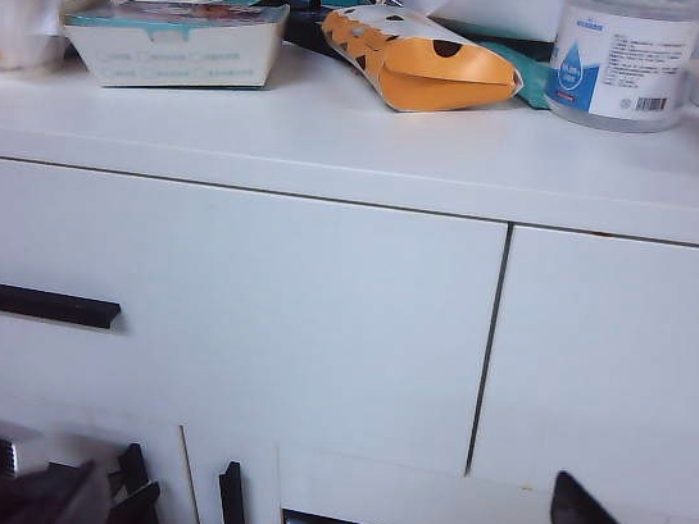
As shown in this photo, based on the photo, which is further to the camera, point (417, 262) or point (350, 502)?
point (350, 502)

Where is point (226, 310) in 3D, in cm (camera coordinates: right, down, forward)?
(-7.4, 2.9, 35.5)

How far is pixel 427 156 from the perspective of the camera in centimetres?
30.7

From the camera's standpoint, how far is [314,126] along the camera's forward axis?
1.119ft

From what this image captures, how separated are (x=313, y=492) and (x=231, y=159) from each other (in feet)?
0.833

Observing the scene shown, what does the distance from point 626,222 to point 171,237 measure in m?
0.241

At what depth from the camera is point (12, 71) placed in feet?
1.285

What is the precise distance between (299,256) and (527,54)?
0.295m

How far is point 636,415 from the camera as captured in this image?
329mm

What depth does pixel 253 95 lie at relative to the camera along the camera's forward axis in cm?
38.9

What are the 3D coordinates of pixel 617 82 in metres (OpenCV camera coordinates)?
(0.156, -0.105, 0.332)

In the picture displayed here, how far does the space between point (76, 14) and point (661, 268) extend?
0.372 meters

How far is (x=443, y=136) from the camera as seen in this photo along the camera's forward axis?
33.3cm

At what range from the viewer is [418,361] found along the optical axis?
343 mm

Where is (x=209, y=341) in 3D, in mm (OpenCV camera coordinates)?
(-87, 50, 371)

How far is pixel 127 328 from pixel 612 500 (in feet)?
1.072

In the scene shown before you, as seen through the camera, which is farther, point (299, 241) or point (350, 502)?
point (350, 502)

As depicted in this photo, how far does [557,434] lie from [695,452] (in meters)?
0.078

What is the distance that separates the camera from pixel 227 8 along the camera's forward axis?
441mm

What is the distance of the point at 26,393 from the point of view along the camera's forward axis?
0.437m
